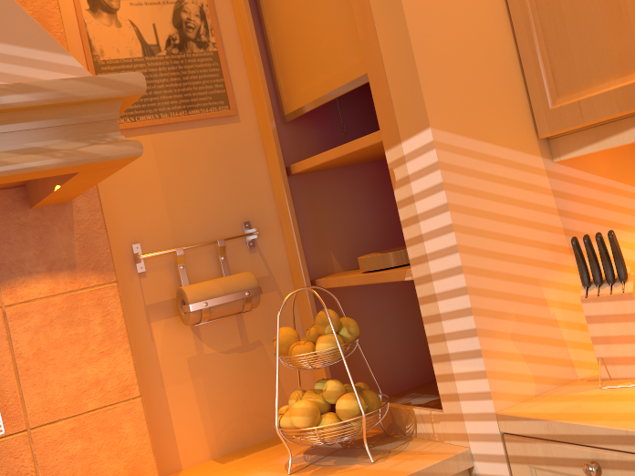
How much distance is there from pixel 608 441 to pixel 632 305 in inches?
12.7

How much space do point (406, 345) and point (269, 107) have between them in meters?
0.78

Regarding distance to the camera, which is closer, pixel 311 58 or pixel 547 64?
pixel 547 64

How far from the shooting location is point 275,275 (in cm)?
214

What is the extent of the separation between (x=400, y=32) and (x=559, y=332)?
0.69 m

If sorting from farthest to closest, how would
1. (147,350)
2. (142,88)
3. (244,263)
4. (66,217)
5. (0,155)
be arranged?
(244,263)
(147,350)
(66,217)
(142,88)
(0,155)

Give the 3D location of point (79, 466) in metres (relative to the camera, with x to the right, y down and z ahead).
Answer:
(-0.50, 0.48, 1.71)

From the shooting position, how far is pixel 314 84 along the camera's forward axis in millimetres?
2007

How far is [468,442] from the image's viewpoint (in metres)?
1.65

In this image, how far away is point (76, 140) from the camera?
1257mm

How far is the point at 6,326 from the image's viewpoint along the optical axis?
166 centimetres

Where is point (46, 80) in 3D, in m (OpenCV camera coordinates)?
(-0.41, -0.24, 1.20)

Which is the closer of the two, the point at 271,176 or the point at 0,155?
the point at 0,155

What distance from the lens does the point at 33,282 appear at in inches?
66.7

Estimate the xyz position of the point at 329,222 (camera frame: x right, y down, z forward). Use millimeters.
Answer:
(34, -45, 2235)

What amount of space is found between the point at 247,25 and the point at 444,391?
1069mm

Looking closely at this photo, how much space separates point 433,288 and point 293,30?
2.64ft

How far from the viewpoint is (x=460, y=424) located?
166cm

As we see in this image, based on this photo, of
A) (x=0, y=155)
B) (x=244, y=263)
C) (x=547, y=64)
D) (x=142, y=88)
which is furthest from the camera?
(x=244, y=263)

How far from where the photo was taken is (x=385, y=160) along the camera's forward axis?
92.5 inches

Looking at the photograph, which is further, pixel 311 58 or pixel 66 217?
pixel 311 58

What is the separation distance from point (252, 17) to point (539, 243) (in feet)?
3.36

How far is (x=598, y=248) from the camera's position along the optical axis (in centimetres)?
157
